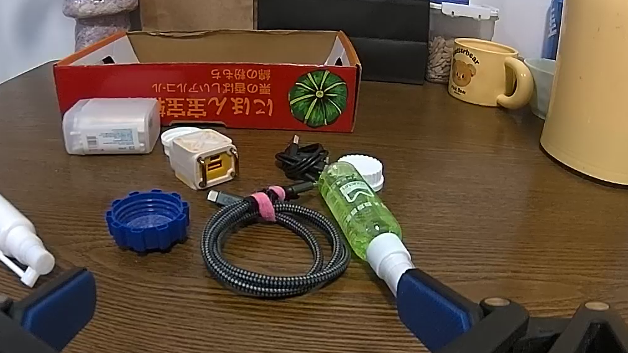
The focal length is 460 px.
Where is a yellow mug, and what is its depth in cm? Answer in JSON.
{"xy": [490, 74], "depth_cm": 54.3}
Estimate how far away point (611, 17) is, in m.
0.307
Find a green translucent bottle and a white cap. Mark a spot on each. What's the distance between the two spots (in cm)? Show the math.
Green translucent bottle: at (372, 231), depth ~ 26.1 cm
White cap: at (390, 259), depth ~ 24.0 cm
Gap across the image ~ 1.4 cm
Depth gap = 26.1 - 24.0 = 2.1 cm
Straight-line distance = sqrt(gap across the image**2 + depth gap**2) = sqrt(1.4**2 + 2.1**2) = 2.5 cm
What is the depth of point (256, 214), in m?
0.308
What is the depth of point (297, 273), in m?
0.269
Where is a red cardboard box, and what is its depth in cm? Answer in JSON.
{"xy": [241, 80], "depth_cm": 45.5}
